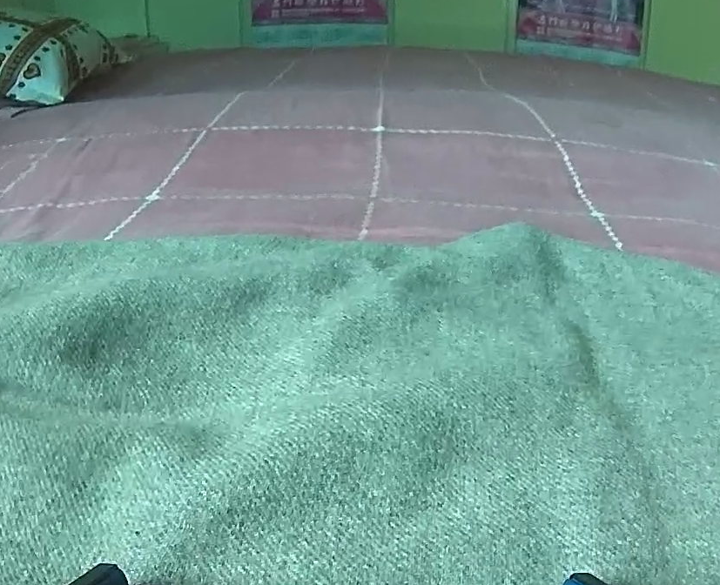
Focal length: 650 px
Seen from the camera, the spot at pixel (121,27) lies at a depth of 73.0 in.
Seen from the camera, the spot at pixel (193,29) lies at a depth of 73.5 in.
Seen from the camera, the spot at pixel (91,450) lies at a depth of 6.8 in.
Seen from the camera, the spot at pixel (547,452) lies at a depth of 7.1 in.
Seen from the camera, the spot at pixel (333,387) lies at a depth of 8.0 in.
Seen from the camera, the spot at pixel (566,537) lies at a depth of 5.9 in.
In camera coordinates, the spot at pixel (254,337) has a depth of 9.1 in.
